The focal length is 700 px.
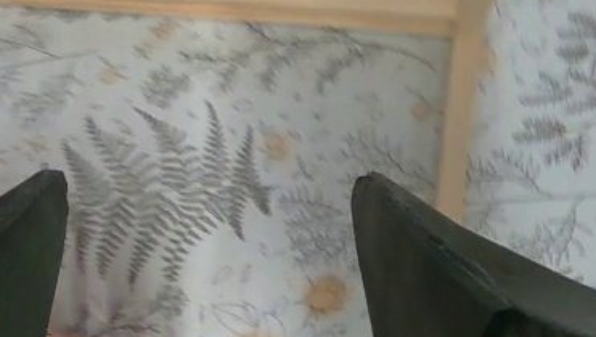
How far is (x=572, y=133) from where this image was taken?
0.361 m

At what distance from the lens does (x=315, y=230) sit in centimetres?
37.0

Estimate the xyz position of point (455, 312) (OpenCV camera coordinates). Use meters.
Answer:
(0.019, 0.018, 0.092)

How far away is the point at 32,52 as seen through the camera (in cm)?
40.3

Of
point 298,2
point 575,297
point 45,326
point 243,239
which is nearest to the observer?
point 575,297

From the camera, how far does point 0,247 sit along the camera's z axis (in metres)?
0.101

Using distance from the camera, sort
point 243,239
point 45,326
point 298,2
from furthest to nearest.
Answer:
point 243,239
point 298,2
point 45,326

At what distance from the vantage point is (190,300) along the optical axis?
37.2 centimetres

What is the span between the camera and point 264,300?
36.8 cm

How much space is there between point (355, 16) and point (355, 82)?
0.037 meters

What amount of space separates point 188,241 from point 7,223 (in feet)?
0.893

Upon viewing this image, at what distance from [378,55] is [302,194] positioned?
3.35 inches

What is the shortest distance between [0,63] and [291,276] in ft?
0.712

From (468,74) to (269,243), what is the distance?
133mm

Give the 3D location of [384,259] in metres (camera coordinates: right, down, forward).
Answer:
(0.015, 0.016, 0.128)

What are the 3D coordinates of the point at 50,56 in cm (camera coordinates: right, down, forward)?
(-14.9, -6.7, 40.1)

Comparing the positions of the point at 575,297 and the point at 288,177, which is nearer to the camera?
the point at 575,297

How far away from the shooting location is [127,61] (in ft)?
1.294

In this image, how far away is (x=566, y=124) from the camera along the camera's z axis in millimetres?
362

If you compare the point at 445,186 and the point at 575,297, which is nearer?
the point at 575,297

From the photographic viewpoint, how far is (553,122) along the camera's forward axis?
1.190ft

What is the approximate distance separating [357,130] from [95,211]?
0.152m

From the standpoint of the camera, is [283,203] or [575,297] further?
[283,203]
